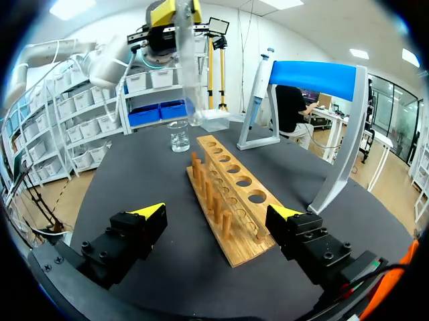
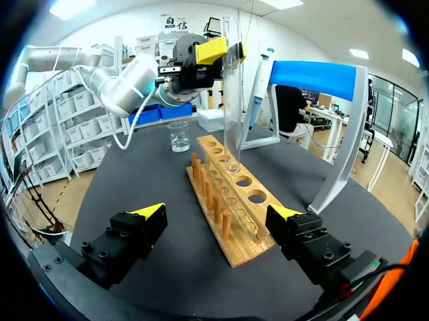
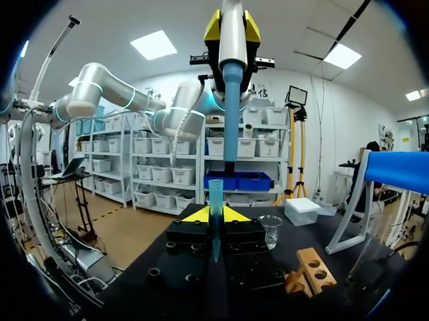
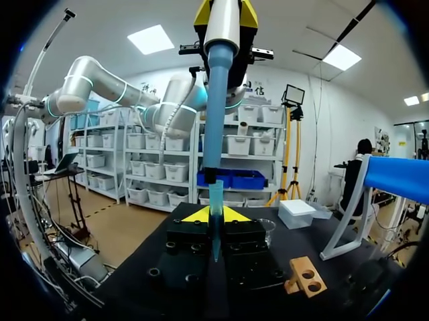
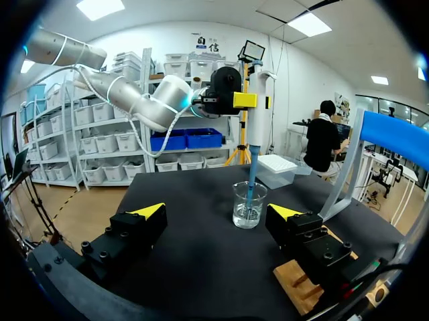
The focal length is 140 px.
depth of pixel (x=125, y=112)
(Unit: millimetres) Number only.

363

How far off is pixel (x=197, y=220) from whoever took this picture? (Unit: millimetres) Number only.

283

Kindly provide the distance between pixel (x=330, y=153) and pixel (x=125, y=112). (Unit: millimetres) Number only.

1755

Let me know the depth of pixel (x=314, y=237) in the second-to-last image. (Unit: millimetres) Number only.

315

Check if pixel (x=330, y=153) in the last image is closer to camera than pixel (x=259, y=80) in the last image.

No

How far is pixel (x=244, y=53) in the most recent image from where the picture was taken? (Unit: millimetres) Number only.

1245

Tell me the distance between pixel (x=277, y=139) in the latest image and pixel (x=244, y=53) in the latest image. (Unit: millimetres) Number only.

1768

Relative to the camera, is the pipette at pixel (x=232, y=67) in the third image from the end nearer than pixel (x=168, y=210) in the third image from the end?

Yes

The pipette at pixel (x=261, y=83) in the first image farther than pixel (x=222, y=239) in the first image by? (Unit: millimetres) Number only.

128

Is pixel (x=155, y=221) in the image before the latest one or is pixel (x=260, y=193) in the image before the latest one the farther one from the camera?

pixel (x=260, y=193) in the image before the latest one

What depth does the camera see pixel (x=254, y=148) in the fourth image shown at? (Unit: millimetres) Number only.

1707

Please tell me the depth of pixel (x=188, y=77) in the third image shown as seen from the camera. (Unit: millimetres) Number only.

2374

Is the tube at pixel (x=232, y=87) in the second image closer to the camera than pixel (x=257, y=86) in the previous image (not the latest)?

Yes

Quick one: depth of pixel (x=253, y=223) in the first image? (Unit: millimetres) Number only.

194

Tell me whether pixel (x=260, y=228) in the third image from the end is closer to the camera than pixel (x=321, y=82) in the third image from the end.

Yes

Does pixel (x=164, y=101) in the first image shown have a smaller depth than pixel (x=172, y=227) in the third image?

No

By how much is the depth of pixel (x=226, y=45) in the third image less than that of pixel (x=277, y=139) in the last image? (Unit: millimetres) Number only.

2466

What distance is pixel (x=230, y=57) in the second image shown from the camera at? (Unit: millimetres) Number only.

121

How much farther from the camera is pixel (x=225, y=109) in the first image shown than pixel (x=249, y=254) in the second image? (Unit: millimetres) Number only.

1927

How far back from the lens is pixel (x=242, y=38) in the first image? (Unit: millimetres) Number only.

1956

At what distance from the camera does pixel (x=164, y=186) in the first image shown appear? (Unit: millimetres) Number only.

295

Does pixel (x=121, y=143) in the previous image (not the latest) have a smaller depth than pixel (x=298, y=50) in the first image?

Yes

